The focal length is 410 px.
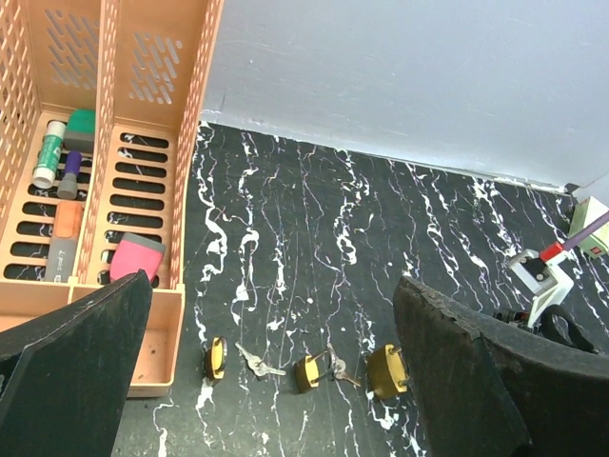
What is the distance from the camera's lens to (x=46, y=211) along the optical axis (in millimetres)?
401

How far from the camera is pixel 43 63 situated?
16.11 inches

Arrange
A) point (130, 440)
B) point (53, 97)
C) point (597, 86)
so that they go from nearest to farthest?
1. point (130, 440)
2. point (53, 97)
3. point (597, 86)

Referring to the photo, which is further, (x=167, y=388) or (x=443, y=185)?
(x=443, y=185)

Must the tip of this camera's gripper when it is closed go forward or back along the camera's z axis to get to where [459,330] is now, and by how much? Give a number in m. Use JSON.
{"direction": "back", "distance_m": 0.051}

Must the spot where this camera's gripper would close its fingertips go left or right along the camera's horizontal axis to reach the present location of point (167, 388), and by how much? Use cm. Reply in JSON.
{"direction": "left", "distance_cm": 10.1}

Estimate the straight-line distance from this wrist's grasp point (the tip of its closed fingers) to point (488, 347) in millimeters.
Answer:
81

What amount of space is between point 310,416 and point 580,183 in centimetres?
75.6

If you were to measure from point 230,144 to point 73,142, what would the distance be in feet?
0.645

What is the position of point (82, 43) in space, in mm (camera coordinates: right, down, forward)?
(-227, -189, 403)

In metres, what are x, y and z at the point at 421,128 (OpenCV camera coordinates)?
(0.182, -0.157, 0.660)

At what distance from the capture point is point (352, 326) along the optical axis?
475 mm

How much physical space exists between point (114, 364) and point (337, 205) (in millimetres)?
474

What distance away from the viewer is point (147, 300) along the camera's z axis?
0.143 metres

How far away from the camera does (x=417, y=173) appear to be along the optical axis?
68.0 cm

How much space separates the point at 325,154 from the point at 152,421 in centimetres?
42.4

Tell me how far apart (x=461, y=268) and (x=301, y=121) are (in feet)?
1.029

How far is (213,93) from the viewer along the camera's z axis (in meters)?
0.549

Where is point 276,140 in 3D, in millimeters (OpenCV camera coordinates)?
(-41, -127, 594)

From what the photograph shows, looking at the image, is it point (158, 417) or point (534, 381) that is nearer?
point (534, 381)

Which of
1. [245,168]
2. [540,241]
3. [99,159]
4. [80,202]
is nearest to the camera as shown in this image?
[99,159]

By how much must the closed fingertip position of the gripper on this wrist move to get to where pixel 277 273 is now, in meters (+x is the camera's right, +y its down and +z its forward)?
(-0.019, 0.033, 0.325)

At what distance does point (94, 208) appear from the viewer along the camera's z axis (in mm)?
391

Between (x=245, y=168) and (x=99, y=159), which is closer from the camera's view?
(x=99, y=159)

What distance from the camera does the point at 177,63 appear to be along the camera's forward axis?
1.422 ft

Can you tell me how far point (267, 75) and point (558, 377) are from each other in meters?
0.534

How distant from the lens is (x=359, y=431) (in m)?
0.411
